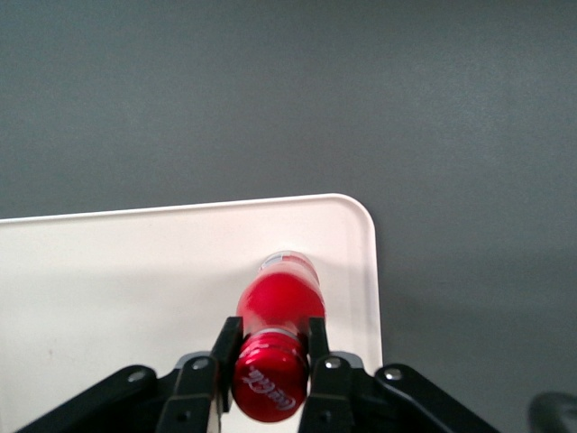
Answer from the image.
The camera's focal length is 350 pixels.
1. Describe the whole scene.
A black two-fingered gripper holds a red bottle with a red cap, seen from above. Below it is a white tray with rounded corners, resting on a plain grey surface. Nothing else is on the visible part of the tray.
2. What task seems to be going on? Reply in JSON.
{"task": "picking up or placing a bottle", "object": "red bottle", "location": "white tray"}
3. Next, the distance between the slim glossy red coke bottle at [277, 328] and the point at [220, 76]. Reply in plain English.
About 23.7 centimeters, straight-line.
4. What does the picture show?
A black gripper grasping a red bottle over a white tray on a grey surface.
